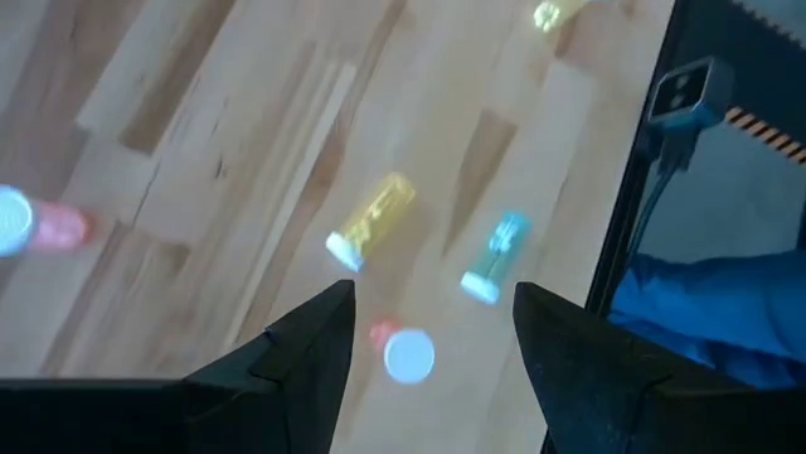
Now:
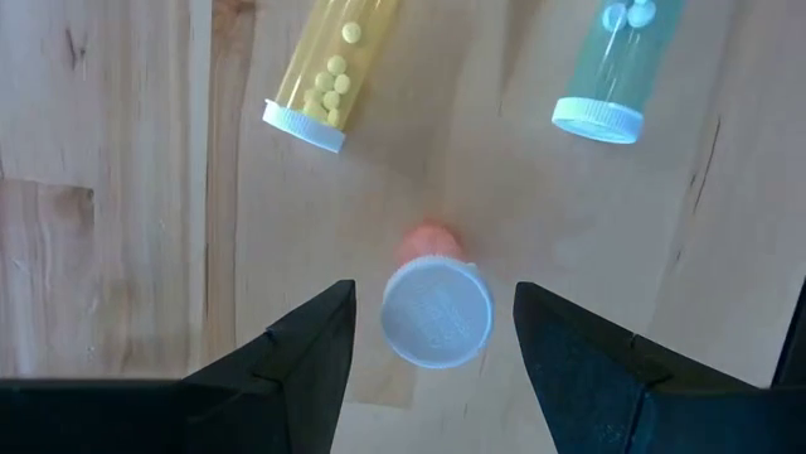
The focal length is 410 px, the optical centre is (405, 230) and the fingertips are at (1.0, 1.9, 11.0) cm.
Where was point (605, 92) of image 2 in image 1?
[486, 277]
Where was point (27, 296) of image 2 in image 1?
[104, 305]
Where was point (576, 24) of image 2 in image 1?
[478, 241]
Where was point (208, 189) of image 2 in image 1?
[268, 268]
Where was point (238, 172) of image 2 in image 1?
[290, 264]
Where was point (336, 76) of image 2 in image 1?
[363, 230]
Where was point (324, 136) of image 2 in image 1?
[357, 261]
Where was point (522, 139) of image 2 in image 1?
[444, 289]
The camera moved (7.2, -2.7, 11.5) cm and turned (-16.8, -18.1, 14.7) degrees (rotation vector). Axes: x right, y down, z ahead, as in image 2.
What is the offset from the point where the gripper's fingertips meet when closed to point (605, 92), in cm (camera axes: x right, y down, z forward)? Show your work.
Same point in image 1: (486, 277)
Lens distortion: small
Corrected for the turn = (486, 277) rotated by (16.8, 18.1, -14.7) degrees = (632, 110)
Parallax in x = 632 - 605 = 27 px
Pixels from centre = 632 - 405 = 227 px
Depth = (focal length * move right - pixels from centre * move ahead) / parallax = (410 * 7.2 - 227 * 11.5) / 27 = (2952 - 2610.5) / 27 = 341.5 / 27 = 12.6 cm
Right of the camera = (x - centre x) * depth / focal length = (605 - 405) * 12.6 / 410 = 6.1 cm
Down from the camera = (y - centre y) * depth / focal length = (92 - 230) * 12.6 / 410 = -4.2 cm
Offset = (right, down, depth) - fingertips = (6.1, -4.2, 12.6) - (1.0, 1.9, 11.0) = (5.1, -6.1, 1.6) cm
Between the fingers? no
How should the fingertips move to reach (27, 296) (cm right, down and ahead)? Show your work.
Same point in image 1: (104, 305)
Lens distortion: small
Corrected for the turn = (104, 305) rotated by (16.8, 18.1, -14.7) degrees = (284, 229)
Parallax in x = 284 - 27 = 257 px
Pixels from centre = 284 - 405 = -121 px
Depth = (focal length * move right - pixels from centre * move ahead) / parallax = (410 * 7.2 - (-121) * 11.5) / 257 = (2952 - (-1391.5)) / 257 = 4343.5 / 257 = 16.9 cm
Right of the camera: about -15.9 cm
Down from the camera: about 2.8 cm
Offset = (right, down, depth) - fingertips = (-15.9, 2.8, 16.9) - (1.0, 1.9, 11.0) = (-16.9, 0.9, 5.9) cm
Between the fingers? no
